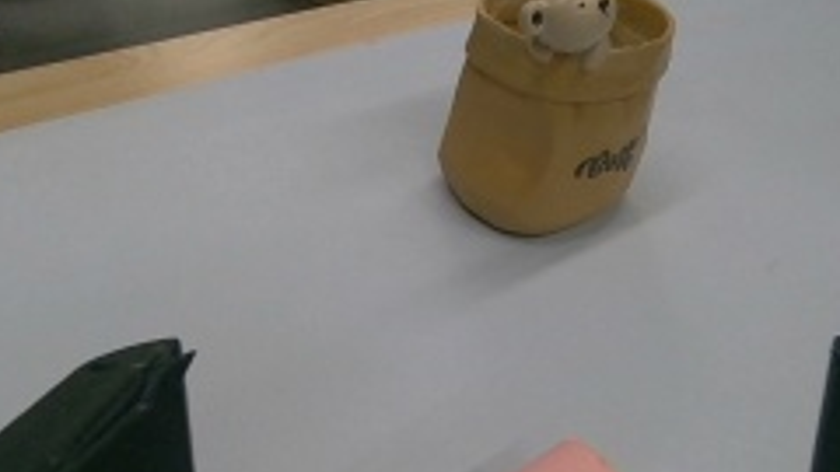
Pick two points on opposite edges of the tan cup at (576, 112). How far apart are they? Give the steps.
Real size ≈ 7.5 cm
Opposite edges: (461, 81), (647, 131)
Apparent size = √((647 − 461)² + (131 − 81)²) = 193 px
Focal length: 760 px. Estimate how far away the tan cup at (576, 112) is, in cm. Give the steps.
Distance from the camera = focal length × real size / apparent size = 760 × 7.5 / 193 = 29.5 cm
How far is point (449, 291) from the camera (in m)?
0.28
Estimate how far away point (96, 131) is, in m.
0.34
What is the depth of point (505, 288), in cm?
28.6
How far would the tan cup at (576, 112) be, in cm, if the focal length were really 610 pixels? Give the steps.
Distance from the camera = focal length × real size / apparent size = 610 × 7.5 / 193 = 23.7 cm
